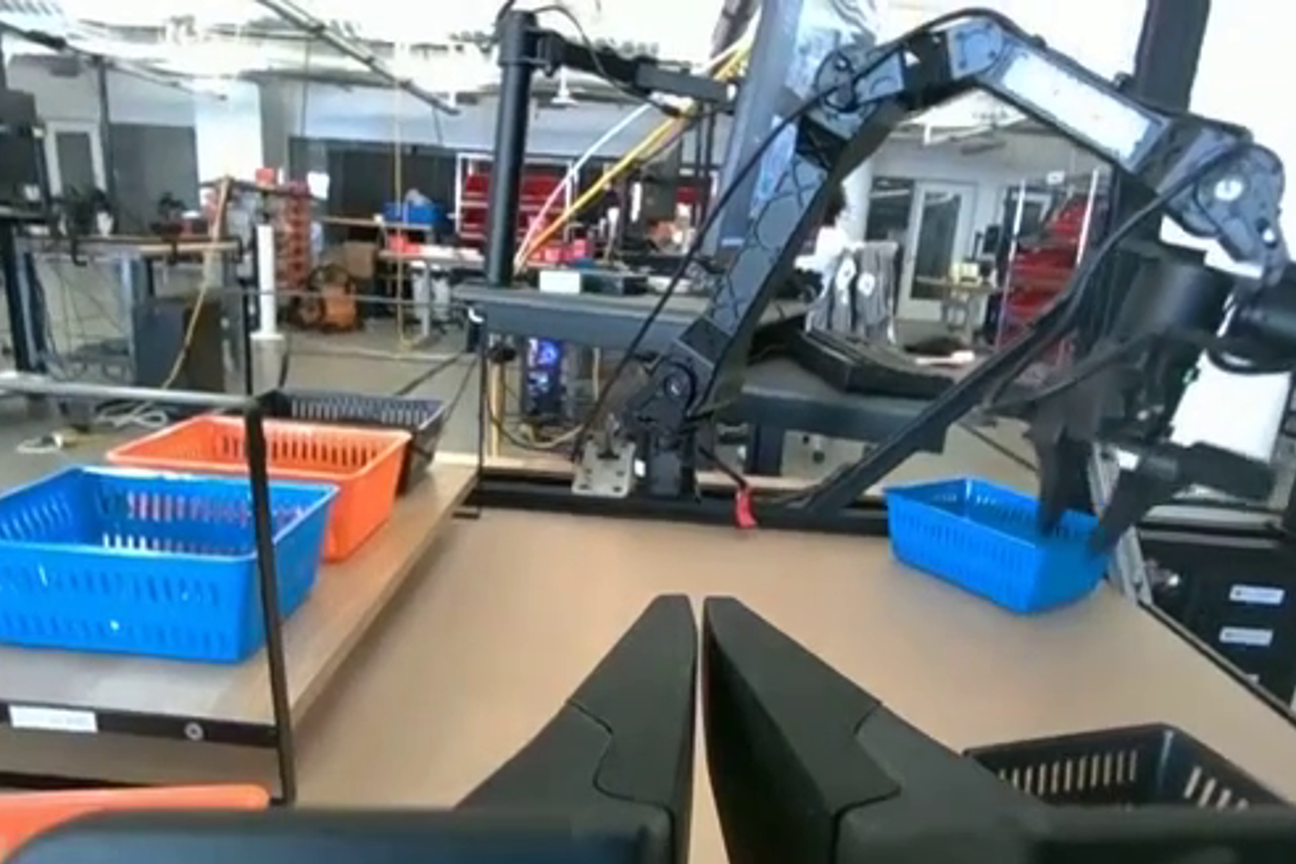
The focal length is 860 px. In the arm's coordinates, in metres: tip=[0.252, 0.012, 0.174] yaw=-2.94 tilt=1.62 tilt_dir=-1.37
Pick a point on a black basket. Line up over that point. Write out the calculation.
Black basket: pixel (1131, 765)
Going straight down, the gripper lands: below the picture
Offset right in the picture: about 0.227 m
Offset up in the picture: about 0.222 m
Picture right, in the arm's axes = (cos(yaw), sin(yaw)) = (cos(-2.94), sin(-2.94)) = (-0.980, -0.200)
Picture up, in the arm's axes = (-sin(yaw), cos(yaw)) = (0.200, -0.980)
Move = offset right * picture right + offset up * picture up = 0.227 * (-0.980, -0.200) + 0.222 * (0.200, -0.980) = (-0.178, -0.263) m
Goal = tip + move = (0.252, 0.012) + (-0.178, -0.263) = (0.074, -0.251) m
Distance to move = sqrt((-0.178)^2 + (-0.263)^2) = 0.318 m
Lined up to begin with (within 0.02 m)? 0.318 >= 0.02, so no
